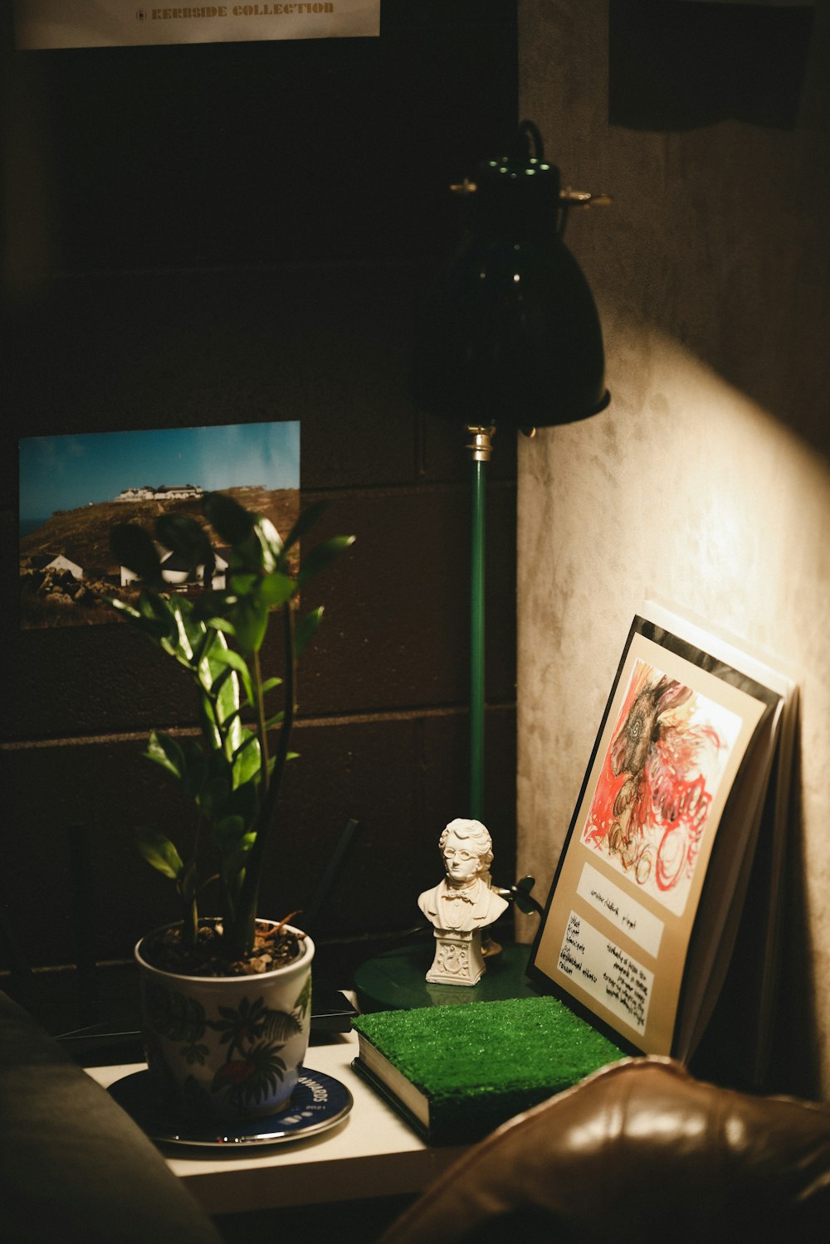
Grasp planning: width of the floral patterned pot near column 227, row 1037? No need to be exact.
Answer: About 0.1 metres.
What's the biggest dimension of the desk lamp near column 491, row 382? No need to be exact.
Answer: About 0.5 metres.
